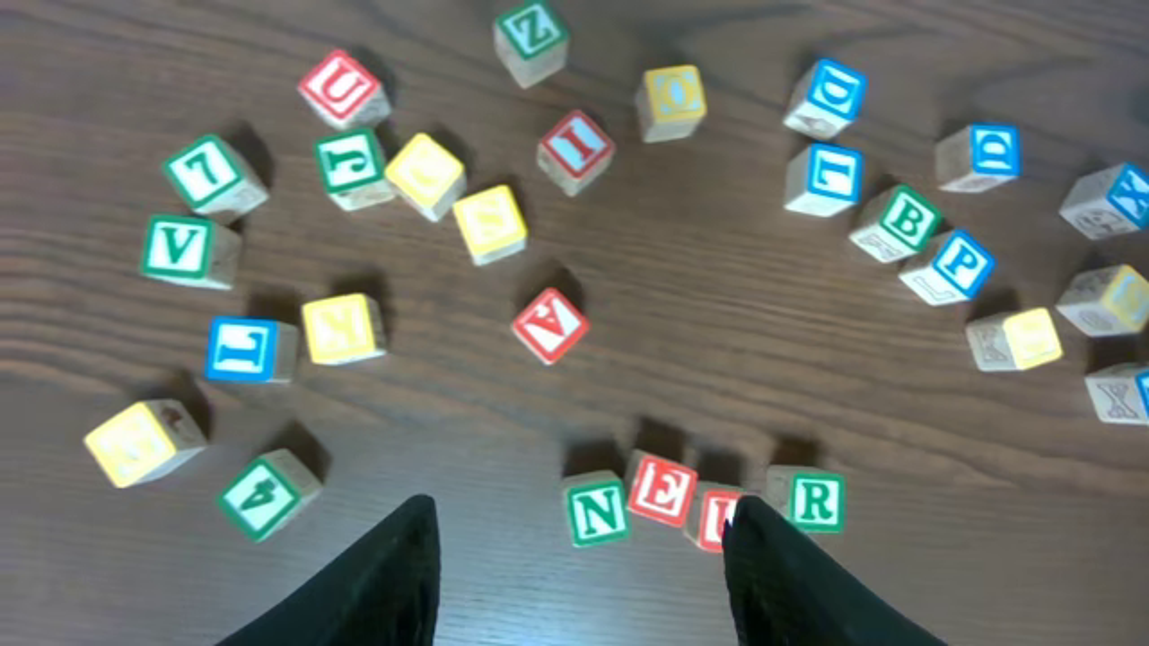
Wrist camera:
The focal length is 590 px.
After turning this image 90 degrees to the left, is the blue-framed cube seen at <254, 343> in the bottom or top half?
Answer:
Bottom.
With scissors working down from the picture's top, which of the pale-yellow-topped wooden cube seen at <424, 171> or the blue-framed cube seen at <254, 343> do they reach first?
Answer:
The pale-yellow-topped wooden cube.
